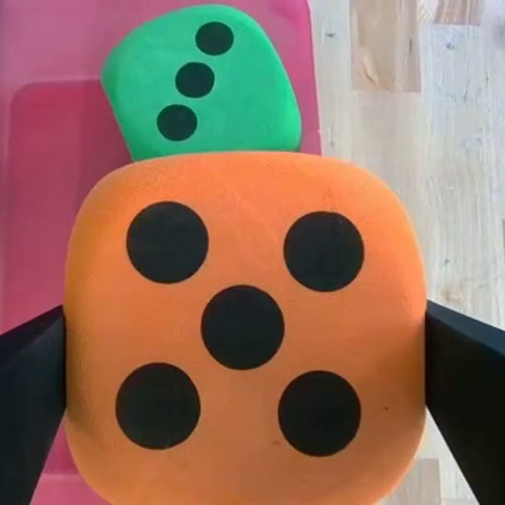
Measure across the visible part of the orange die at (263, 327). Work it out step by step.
Physical size ≈ 7.6 cm
Edge pixels: (68, 329), (423, 327)
Size in the image = sqrt((423 - 68)^2 + (329 - 327)^2) = 355 px
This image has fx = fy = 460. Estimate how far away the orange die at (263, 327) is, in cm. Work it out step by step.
Distance = focal length * physical size / size in the image = 460 * 7.6 / 355 = 9.8 cm
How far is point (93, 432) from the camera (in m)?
0.10
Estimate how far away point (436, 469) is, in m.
0.24
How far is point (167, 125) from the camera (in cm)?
19.4
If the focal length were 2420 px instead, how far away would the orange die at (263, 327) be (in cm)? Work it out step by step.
Distance = focal length * physical size / size in the image = 2420 * 7.6 / 355 = 51.8 cm
